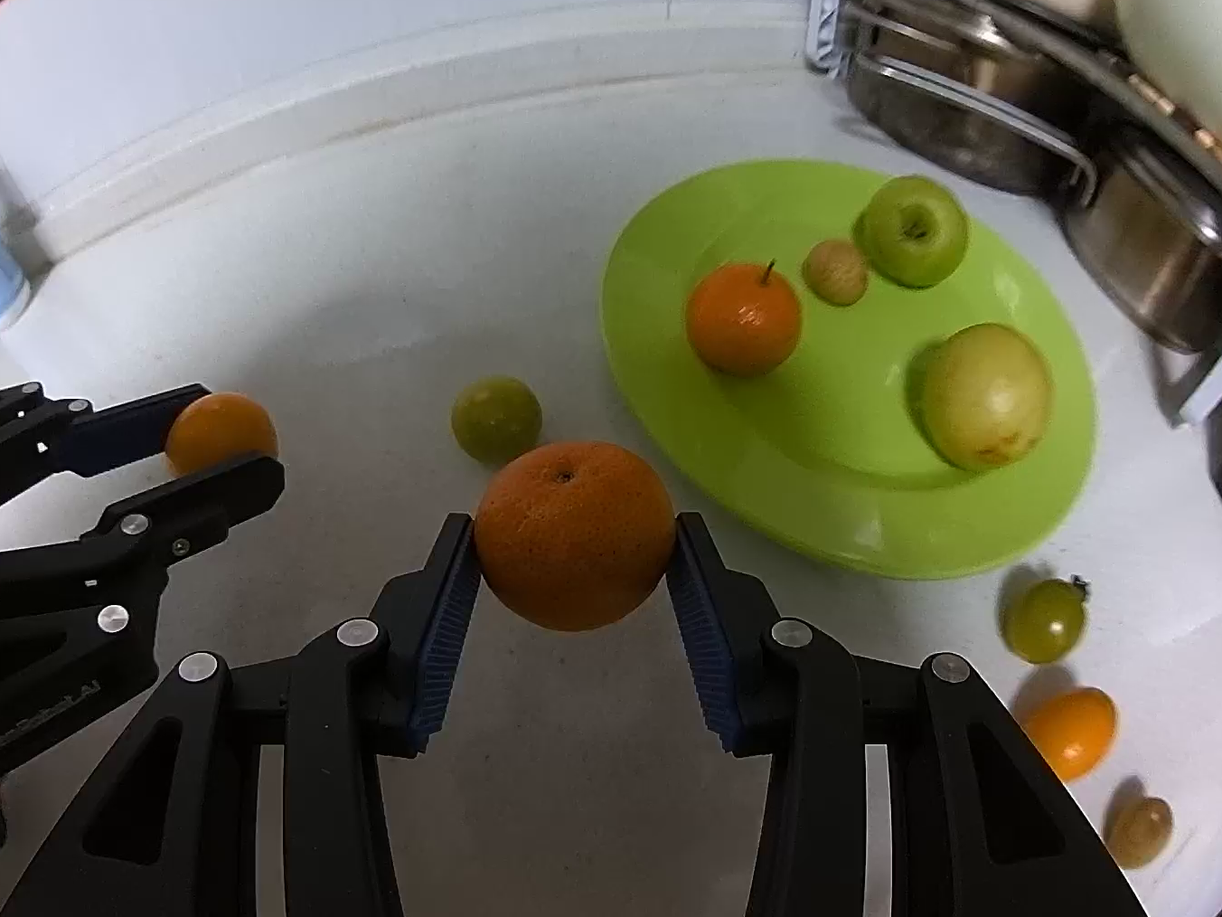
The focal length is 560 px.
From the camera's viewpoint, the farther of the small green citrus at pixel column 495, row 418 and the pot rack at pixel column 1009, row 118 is the pot rack.
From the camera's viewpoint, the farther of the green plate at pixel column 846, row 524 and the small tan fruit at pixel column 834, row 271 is the small tan fruit.
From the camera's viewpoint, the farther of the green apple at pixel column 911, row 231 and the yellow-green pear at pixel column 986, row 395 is the green apple.
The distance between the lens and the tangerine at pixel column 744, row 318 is 17.3 cm.
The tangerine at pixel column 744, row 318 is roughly 4.0 cm across.
